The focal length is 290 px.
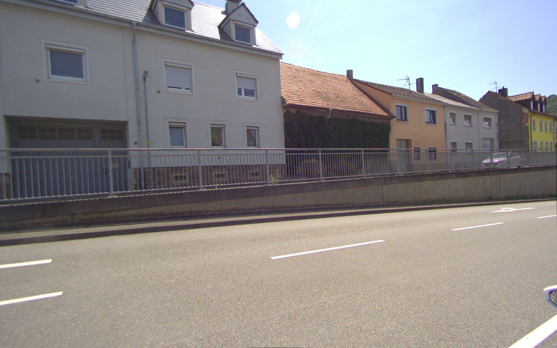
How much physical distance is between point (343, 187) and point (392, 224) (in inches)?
153

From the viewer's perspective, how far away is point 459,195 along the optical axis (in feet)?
56.6

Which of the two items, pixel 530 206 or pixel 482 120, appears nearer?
pixel 530 206

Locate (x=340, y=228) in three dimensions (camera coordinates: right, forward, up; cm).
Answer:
(168, 795, -139)

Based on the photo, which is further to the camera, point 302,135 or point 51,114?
point 302,135

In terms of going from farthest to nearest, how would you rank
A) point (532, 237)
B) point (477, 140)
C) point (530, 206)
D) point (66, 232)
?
point (477, 140) > point (530, 206) > point (532, 237) > point (66, 232)

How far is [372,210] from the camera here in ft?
38.3

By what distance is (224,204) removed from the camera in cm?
956

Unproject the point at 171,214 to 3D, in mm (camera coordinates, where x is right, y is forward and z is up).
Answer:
(-3319, 8679, -1125)

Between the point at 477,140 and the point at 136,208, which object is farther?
the point at 477,140

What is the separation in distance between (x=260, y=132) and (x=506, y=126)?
45.1 m

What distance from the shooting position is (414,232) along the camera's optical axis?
7543mm

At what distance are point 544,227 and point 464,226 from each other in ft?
7.88

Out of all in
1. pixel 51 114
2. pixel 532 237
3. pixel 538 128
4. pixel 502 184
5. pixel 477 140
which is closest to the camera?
pixel 532 237

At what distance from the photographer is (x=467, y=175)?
58.4 ft

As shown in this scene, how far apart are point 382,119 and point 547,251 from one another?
64.6 feet

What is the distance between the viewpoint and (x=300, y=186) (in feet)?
36.3

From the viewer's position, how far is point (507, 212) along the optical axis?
1222 centimetres

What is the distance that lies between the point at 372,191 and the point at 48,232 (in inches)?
462

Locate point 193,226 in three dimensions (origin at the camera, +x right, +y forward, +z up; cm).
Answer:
(-242, 792, -133)

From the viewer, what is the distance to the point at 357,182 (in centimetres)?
1268

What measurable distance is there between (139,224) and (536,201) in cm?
2265

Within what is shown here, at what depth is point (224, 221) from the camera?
8.39 metres
